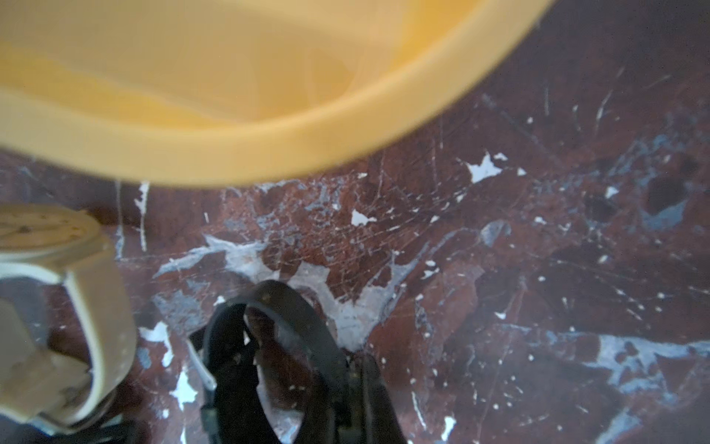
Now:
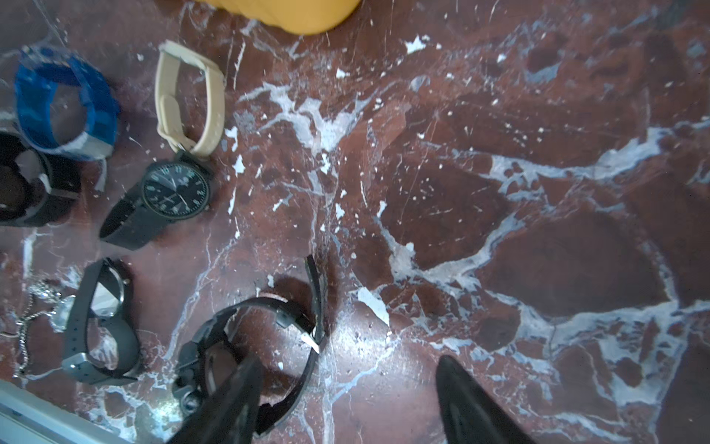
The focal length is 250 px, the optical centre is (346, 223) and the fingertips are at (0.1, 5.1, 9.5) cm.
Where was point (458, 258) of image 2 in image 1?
out of view
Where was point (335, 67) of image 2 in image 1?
[348, 207]
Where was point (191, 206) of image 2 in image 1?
out of view
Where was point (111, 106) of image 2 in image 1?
out of view
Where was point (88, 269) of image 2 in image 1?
out of view
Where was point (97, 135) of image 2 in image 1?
out of view
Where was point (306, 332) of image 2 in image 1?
out of view
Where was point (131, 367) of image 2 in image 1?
out of view
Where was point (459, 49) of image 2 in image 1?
[552, 177]
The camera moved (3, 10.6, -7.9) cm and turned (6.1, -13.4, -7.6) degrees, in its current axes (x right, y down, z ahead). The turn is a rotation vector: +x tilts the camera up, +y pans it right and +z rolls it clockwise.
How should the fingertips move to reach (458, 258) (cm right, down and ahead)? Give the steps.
Same point in image 1: out of view, so can't triangulate
Estimated depth ≈ 15.4 cm
Right of the camera ≈ 6.9 cm
Down from the camera ≈ 2.0 cm
Offset = (right, down, depth) - fingertips = (6.9, 2.0, 15.4) - (0.1, 5.1, 9.5) = (6.8, -3.1, 5.9) cm
Between the fingers? no
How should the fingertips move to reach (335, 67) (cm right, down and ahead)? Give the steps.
Same point in image 1: (348, 207)
Lens distortion: small
Corrected for the turn = (348, 207) rotated by (-6.1, 13.4, 7.6) degrees = (408, 238)
Disparity in y = 238 - 67 = 171 px
Pixels from centre = 238 - 223 = 15 px
Depth = (focal length · move down - pixels from centre · move ahead) / disparity = (250 · 10.6 - 15 · (-7.9)) / 171 = (2650 - (-118.5)) / 171 = 2768.5 / 171 = 16.2 cm
Right of the camera ≈ -0.7 cm
Down from the camera ≈ -9.4 cm
Offset = (right, down, depth) - fingertips = (-0.7, -9.4, 16.2) - (0.1, 5.1, 9.5) = (-0.8, -14.5, 6.7) cm
Between the fingers? no
